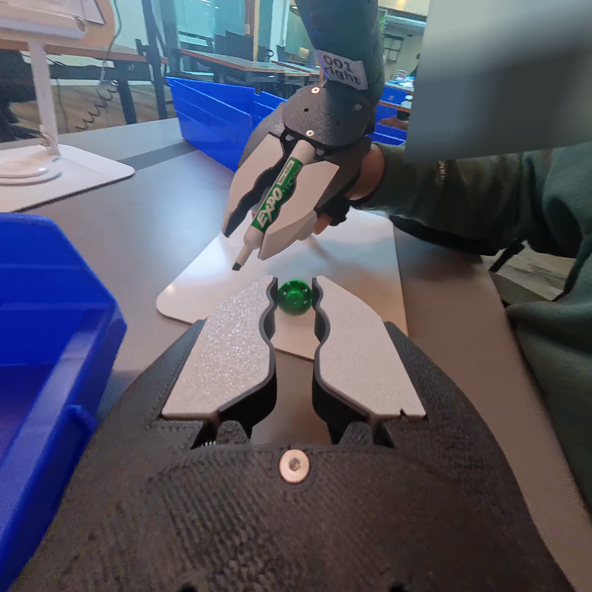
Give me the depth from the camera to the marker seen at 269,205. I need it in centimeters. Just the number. 19.9
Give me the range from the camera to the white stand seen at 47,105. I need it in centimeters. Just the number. 33.2
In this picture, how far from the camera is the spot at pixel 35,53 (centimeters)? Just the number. 29.3
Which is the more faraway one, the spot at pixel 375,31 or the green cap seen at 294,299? spot at pixel 375,31
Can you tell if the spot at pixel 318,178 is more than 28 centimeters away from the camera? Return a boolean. false
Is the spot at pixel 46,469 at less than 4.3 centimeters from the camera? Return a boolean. false
